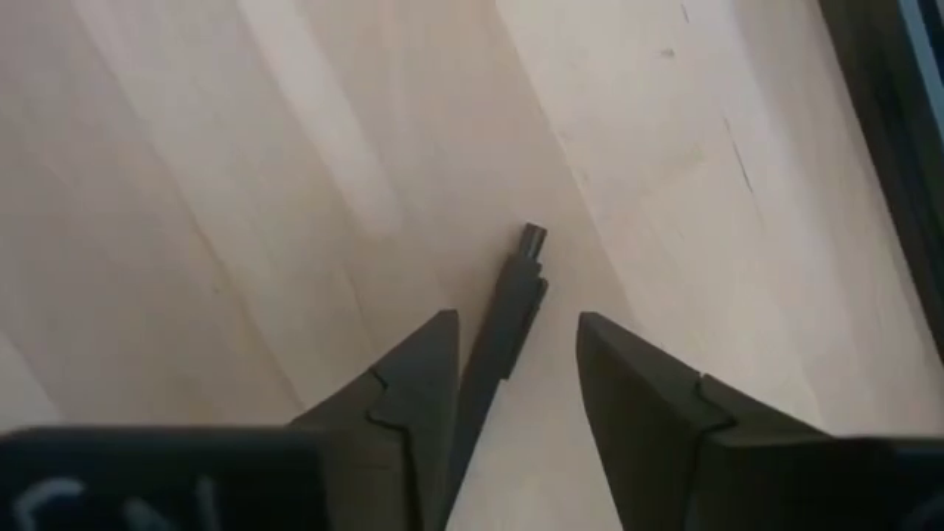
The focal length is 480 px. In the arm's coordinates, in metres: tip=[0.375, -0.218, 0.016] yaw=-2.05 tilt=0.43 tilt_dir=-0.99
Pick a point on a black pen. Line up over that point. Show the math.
Black pen: pixel (503, 319)
Going straight down, the gripper lands at: (491, 331)
Offset right in the picture ≈ 0.004 m
Offset up in the picture ≈ 0.003 m
Picture right, in the arm's axes = (cos(yaw), sin(yaw)) = (cos(-2.05), sin(-2.05)) = (-0.461, -0.887)
Picture up, in the arm's axes = (-sin(yaw), cos(yaw)) = (0.887, -0.461)
Move = offset right × picture right + offset up × picture up = 0.004 × (-0.461, -0.887) + 0.003 × (0.887, -0.461) = (0.001, -0.005) m
Goal = tip + move = (0.375, -0.218) + (0.001, -0.005) = (0.376, -0.223) m
Length of the move = √(0.001² + (-0.005)²) = 0.005 m
Already lined up (within 0.02 m)? 0.005 < 0.02, so yes
